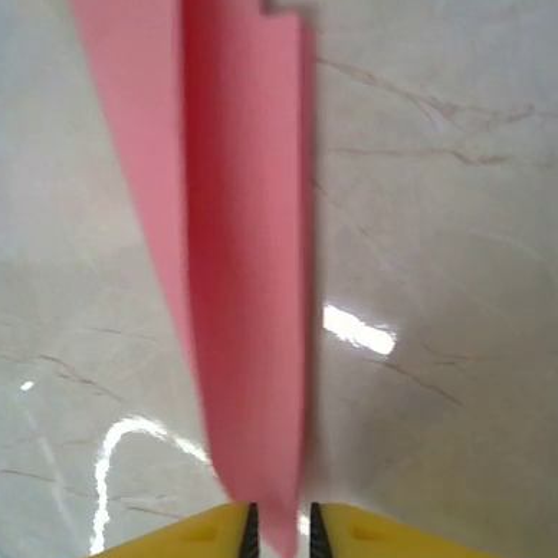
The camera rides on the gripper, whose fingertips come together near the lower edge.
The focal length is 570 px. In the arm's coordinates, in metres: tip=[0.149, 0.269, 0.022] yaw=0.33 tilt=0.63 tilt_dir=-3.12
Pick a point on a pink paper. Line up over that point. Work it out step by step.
Pink paper: at (203, 78)
Where the gripper would land: (333, 485)
Error right in the picture ≈ -0.025 m
Error up in the picture ≈ 0.073 m
Picture right, in the arm's axes = (cos(yaw), sin(yaw)) = (cos(0.33), sin(0.33)) = (0.946, 0.324)
Picture up, in the arm's axes = (-sin(yaw), cos(yaw)) = (-0.324, 0.946)
Move = error right · picture right + error up · picture up = -0.025 · (0.946, 0.324) + 0.073 · (-0.324, 0.946) = (-0.047, 0.061) m
New position = tip + move = (0.149, 0.269) + (-0.047, 0.061) = (0.102, 0.330) m
Distance to move = √((-0.047)² + 0.061²) = 0.077 m
Lined up to begin with (within 0.02 m)? 0.077 ≥ 0.02, so no
